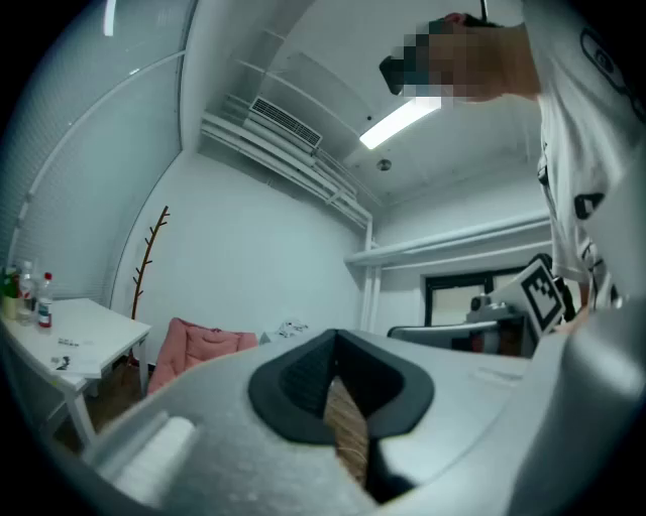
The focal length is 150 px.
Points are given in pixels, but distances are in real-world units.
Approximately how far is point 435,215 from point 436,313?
147.6cm

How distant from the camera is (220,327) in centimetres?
137.4

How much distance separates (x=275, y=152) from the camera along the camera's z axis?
157.2cm

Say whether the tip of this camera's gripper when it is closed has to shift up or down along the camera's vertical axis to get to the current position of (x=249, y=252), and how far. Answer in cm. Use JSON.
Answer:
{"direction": "up", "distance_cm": 9.7}

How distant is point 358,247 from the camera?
2995mm

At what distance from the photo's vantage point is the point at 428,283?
2108 millimetres

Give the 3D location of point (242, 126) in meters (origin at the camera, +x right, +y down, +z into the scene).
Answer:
(-0.976, -1.488, 1.292)

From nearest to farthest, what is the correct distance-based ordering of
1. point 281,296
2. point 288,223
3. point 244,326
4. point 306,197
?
point 244,326 < point 281,296 < point 288,223 < point 306,197

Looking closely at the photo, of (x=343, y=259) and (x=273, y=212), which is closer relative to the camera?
(x=273, y=212)

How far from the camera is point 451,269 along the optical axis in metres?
1.708

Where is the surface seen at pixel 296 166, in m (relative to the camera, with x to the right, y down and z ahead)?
(-0.408, -1.149, 1.771)

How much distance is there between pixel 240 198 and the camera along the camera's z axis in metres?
1.733

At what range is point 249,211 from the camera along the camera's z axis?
5.878 feet

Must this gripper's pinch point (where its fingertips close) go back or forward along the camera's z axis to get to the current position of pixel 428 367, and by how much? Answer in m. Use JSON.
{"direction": "back", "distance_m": 0.057}

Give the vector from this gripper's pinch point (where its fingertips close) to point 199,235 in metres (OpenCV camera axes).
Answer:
(-1.419, -0.281, 1.264)

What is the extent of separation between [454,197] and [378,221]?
54.51 inches

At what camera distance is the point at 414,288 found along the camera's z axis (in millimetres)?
2033

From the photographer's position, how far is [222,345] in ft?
2.813

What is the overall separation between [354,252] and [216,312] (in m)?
2.393

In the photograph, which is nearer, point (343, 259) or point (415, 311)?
point (415, 311)

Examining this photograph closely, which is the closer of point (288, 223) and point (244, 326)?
point (244, 326)

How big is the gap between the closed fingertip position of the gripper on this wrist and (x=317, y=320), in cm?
222.3

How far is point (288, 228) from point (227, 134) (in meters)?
1.442

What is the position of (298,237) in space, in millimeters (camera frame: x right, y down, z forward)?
(-433, -273, 2180)

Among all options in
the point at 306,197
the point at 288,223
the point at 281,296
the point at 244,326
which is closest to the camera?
the point at 244,326

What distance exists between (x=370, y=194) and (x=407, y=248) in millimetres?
1172

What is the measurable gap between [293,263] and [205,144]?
2.092m
